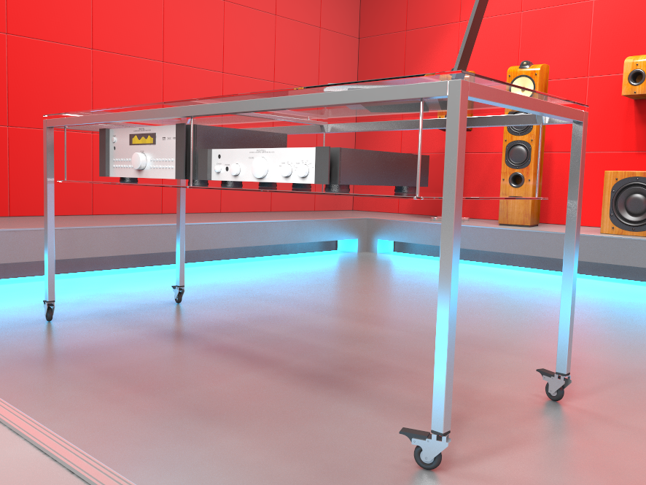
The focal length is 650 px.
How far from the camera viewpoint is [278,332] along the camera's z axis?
2.14 meters

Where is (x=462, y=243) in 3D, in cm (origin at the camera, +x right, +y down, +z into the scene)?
(90, 1, 417)

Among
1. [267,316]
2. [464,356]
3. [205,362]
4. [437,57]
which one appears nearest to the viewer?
[205,362]

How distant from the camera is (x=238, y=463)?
3.75ft

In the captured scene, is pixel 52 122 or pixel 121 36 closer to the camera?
pixel 52 122

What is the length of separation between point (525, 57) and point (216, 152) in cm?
369

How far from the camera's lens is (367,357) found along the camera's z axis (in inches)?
73.8

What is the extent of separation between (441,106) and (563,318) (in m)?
0.57

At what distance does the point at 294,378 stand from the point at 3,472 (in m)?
1.13

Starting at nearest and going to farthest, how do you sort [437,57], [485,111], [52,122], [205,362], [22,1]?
[485,111] < [205,362] < [52,122] < [22,1] < [437,57]

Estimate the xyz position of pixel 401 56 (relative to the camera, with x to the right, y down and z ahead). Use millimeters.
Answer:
(648, -1538, 5363)

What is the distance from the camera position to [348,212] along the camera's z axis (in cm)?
535

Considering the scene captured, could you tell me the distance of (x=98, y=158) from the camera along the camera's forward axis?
3952 mm

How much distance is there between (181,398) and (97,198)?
280cm

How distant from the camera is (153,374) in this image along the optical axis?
1.64m

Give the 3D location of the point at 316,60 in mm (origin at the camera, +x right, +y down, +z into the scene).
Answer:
(-57, -1484, 5287)

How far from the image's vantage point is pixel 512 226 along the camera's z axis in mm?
4174

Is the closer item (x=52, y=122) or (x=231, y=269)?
(x=52, y=122)

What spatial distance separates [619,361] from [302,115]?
46.2 inches

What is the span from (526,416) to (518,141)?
9.82ft

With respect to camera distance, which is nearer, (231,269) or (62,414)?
(62,414)

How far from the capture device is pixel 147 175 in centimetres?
178

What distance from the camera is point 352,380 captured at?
1.65 m
